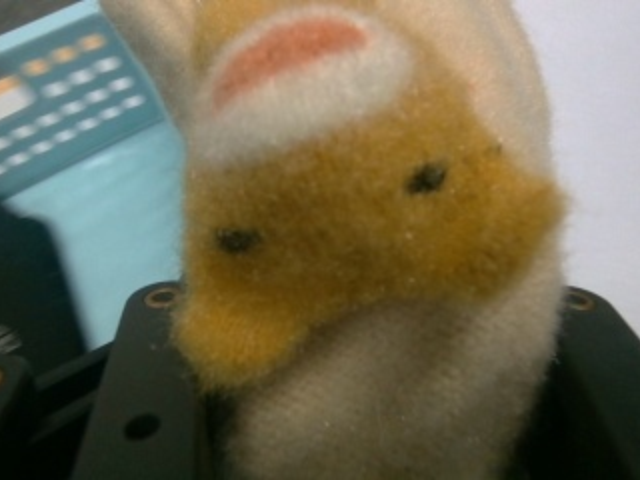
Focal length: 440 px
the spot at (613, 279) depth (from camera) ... 9.6 inches
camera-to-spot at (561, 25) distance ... 11.9 inches
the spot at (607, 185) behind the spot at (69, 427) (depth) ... 7.7 inches
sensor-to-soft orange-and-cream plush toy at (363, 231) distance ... 2.2 inches
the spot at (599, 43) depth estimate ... 11.6 inches
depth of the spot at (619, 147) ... 10.6 inches
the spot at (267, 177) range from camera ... 2.2 inches
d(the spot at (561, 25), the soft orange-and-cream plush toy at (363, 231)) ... 12.9 inches
